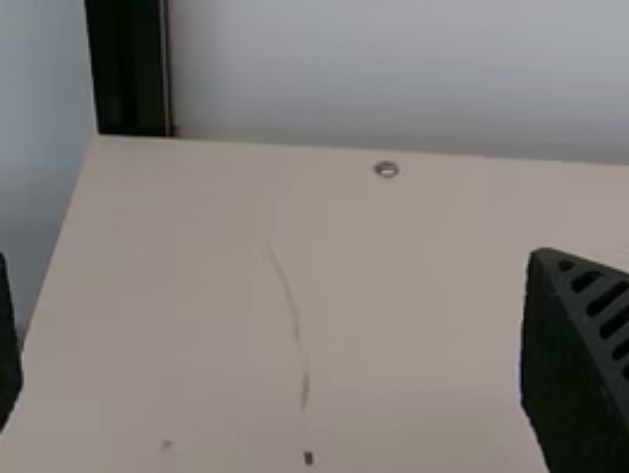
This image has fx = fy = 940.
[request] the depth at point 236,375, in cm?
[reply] 41.4
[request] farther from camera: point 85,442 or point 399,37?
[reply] point 399,37
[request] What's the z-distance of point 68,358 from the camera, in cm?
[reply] 41.5
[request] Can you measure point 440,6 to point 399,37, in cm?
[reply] 3.0
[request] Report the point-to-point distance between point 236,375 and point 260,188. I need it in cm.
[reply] 13.5
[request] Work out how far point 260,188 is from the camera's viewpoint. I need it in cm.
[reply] 51.6
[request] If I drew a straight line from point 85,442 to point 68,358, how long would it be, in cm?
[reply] 4.7
